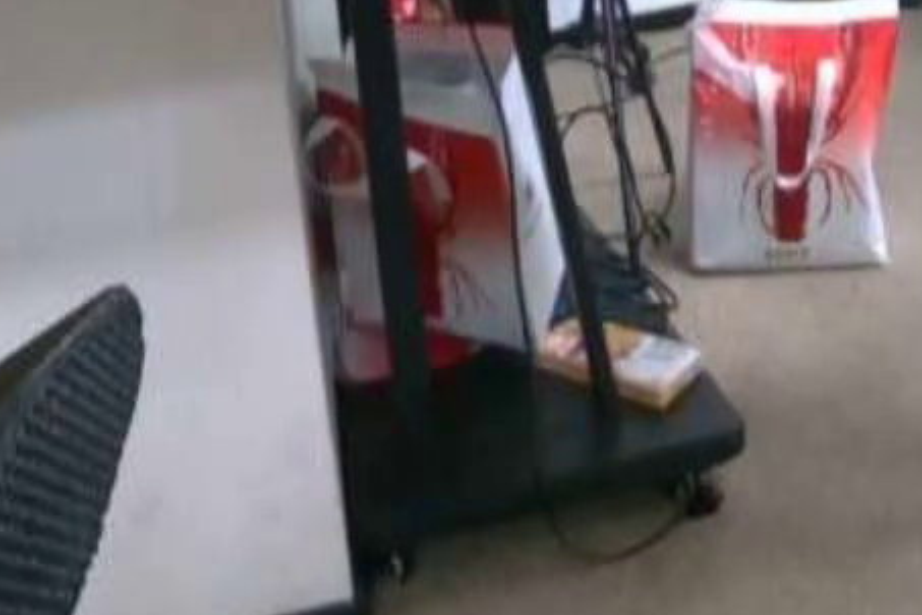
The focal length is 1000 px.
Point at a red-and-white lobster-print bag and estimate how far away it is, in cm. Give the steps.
Pixel: (792, 74)
Edge pixels: (690, 131), (880, 131)
Size in the image = 880 - 690 = 190 px
True size ≈ 26.6 cm
Distance = focal length * true size / size in the image = 1000 * 26.6 / 190 = 140.0 cm
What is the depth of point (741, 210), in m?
1.491
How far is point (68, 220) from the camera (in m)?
0.812
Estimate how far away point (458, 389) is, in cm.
116.6
